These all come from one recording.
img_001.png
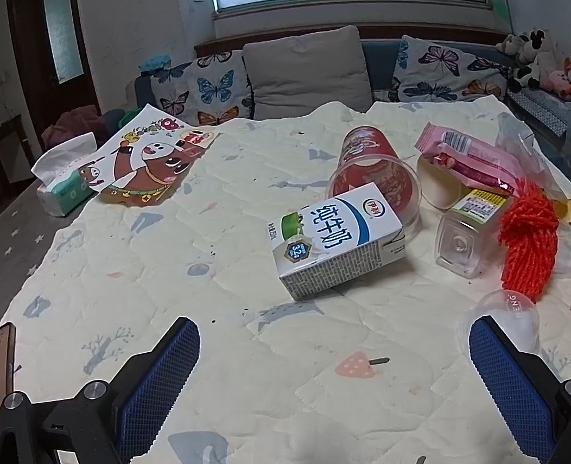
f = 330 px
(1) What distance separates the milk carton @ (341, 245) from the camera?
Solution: About 0.261 m.
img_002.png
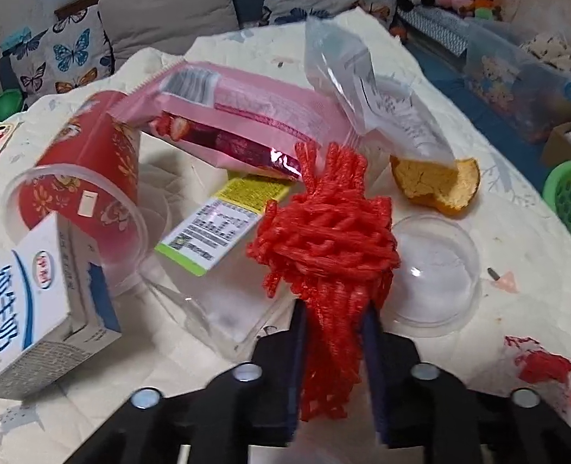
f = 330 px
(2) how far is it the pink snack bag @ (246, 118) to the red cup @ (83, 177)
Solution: About 0.083 m.
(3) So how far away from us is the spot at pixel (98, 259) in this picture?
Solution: About 0.170 m.
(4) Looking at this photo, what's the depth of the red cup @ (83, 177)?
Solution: About 0.137 m.
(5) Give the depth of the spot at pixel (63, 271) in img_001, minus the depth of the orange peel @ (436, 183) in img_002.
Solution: 0.173 m.
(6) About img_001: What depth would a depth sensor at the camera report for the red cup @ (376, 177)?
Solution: About 0.294 m.
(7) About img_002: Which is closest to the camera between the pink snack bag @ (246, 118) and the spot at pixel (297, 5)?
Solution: The pink snack bag @ (246, 118).
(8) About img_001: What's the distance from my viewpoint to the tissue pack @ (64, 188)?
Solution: About 0.497 m.
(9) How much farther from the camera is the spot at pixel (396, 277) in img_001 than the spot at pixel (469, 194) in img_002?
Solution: 0.097 m.
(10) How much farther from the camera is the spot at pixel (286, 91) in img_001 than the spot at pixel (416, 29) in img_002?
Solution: 0.387 m.
